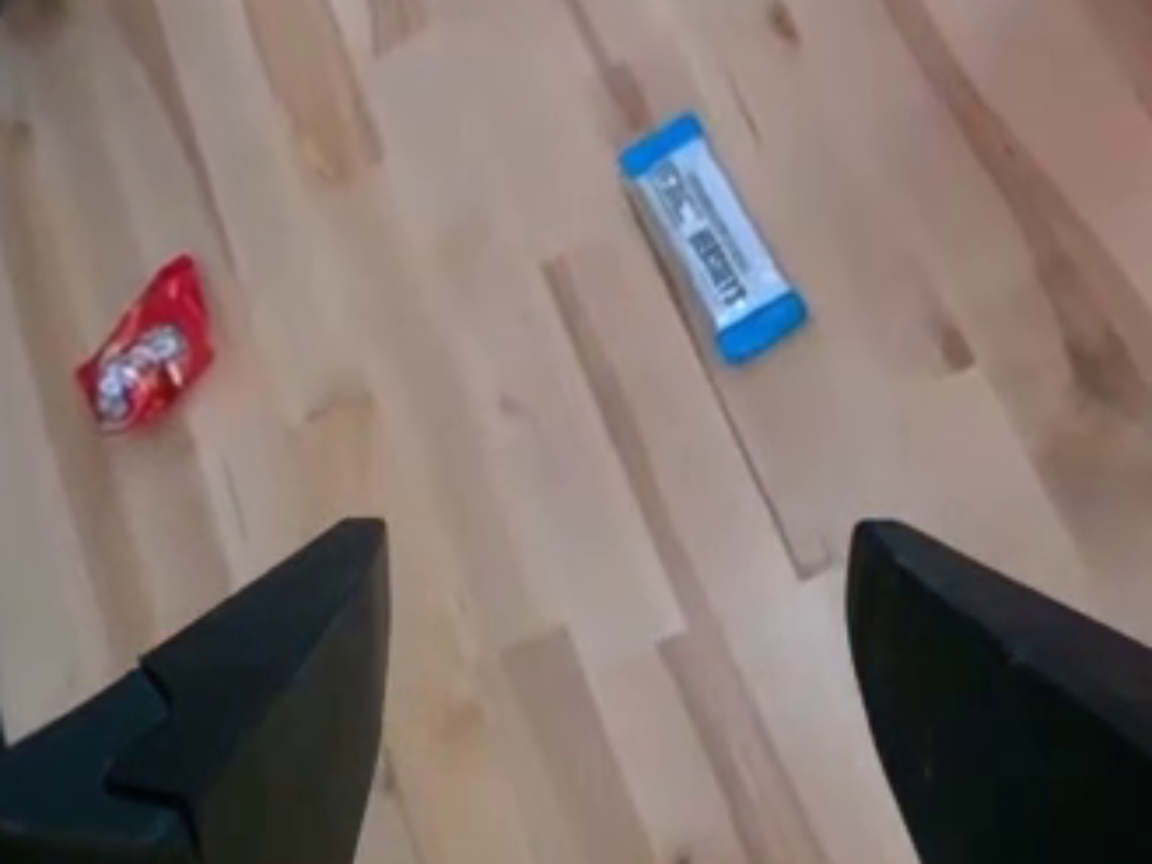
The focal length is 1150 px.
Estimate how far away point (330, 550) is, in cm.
10.0
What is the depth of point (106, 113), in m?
0.575
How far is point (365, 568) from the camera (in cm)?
9.6
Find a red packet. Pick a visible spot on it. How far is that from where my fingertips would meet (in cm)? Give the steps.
Where the fingertips would meet: at (651, 585), depth ≈ 10.9 cm
Red packet: at (145, 365), depth ≈ 51.3 cm
Forward = object depth − fingertip depth = 51.3 − 10.9 = 40.4 cm
Right of the fingertips ≈ -18.8 cm
Down from the fingertips ≈ -2.9 cm
Straight-line distance = √(forward² + right² + down²) = √(40.4² + (-18.8)² + (-2.9)²) = 44.7 cm
